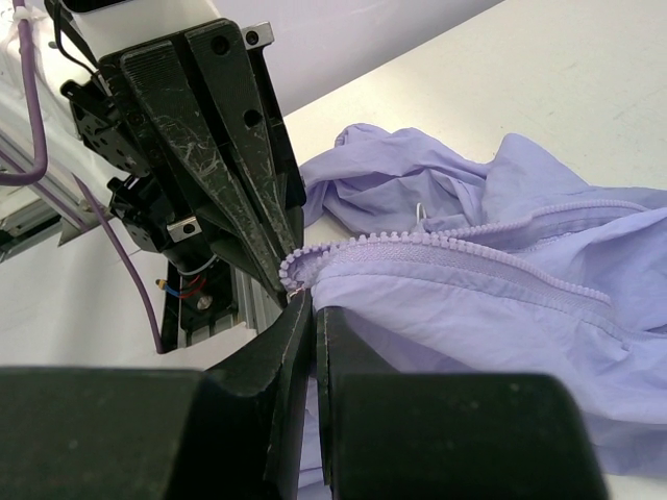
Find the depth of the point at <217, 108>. approx. 17.6 cm
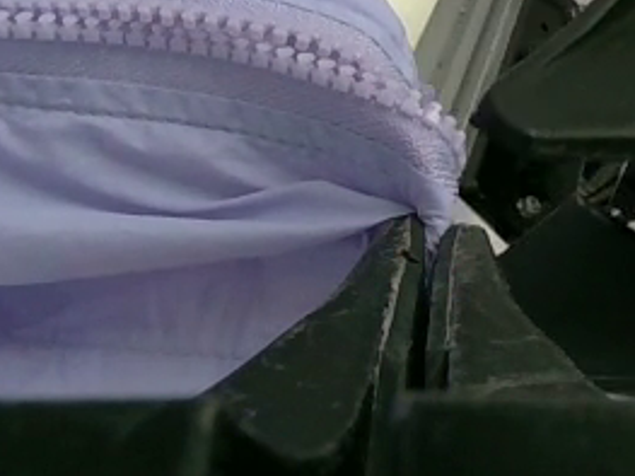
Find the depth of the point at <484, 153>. approx. 48.2 cm
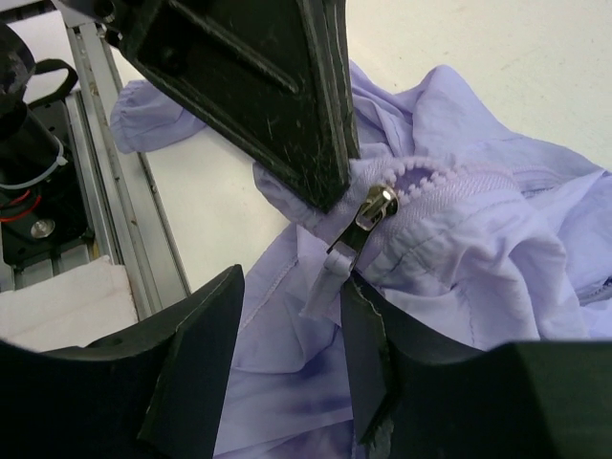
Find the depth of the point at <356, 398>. approx. 10.7 cm
